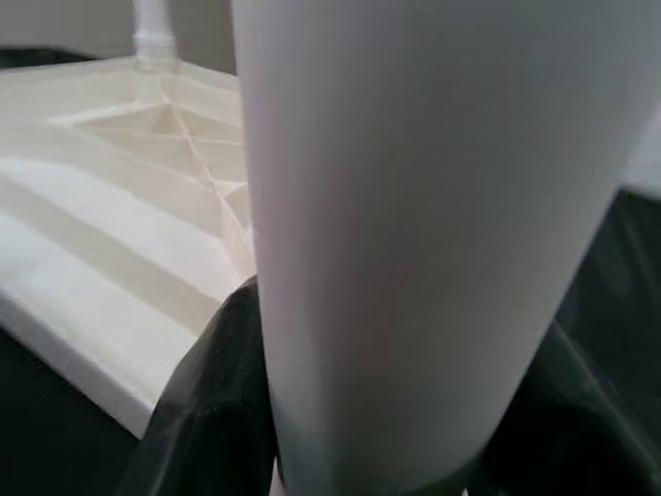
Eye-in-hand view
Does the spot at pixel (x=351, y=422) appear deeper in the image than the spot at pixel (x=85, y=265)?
no
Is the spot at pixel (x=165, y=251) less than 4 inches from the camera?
no
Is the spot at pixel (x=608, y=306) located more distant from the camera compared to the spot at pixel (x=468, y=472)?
yes
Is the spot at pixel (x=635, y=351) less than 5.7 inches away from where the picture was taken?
no
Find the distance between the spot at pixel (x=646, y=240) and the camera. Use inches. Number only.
12.2
